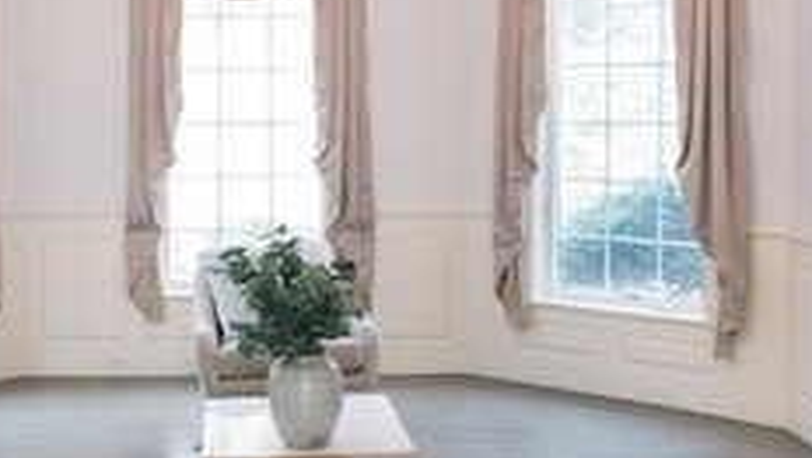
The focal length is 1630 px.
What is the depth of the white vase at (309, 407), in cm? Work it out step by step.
Endpoints: (304, 355), (304, 450)
Physical size ≈ 28.9 cm
Size in pixels = 450 - 355 = 95 px
Distance from the camera = focal length × physical size / size in pixels = 1630 × 28.9 / 95 = 495.9 cm
